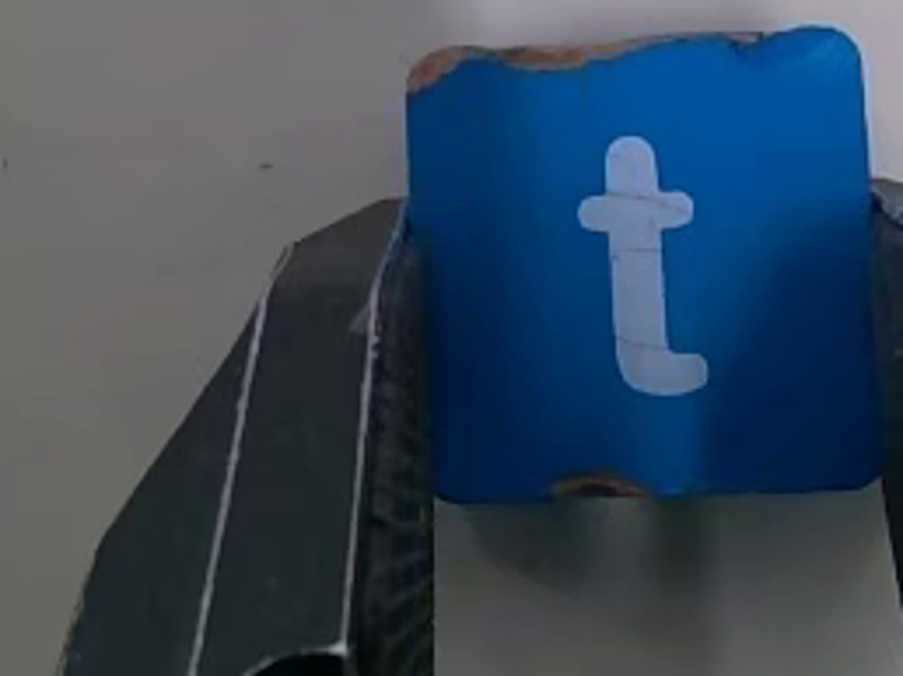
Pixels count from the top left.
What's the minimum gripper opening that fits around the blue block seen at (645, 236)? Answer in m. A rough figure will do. Approximately 0.03 meters
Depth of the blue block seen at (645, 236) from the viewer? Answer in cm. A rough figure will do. Approximately 9 centimeters
